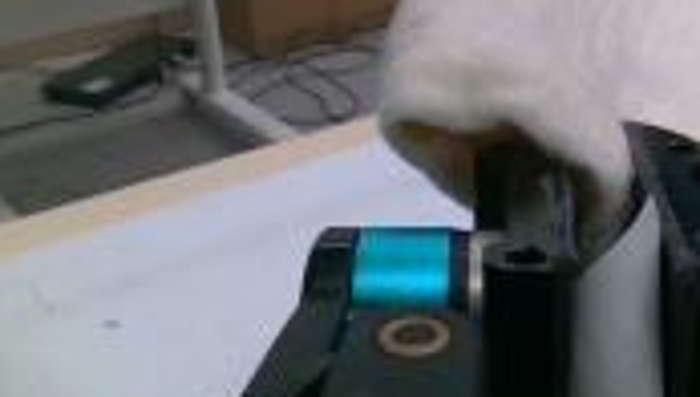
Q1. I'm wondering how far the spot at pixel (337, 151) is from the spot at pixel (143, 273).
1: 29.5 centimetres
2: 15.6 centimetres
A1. 2

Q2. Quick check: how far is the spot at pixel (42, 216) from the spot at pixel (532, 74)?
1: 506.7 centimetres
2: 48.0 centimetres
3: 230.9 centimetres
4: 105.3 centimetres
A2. 2

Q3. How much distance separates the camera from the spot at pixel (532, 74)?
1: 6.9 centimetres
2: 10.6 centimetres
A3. 2

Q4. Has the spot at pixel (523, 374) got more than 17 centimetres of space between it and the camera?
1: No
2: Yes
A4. 1

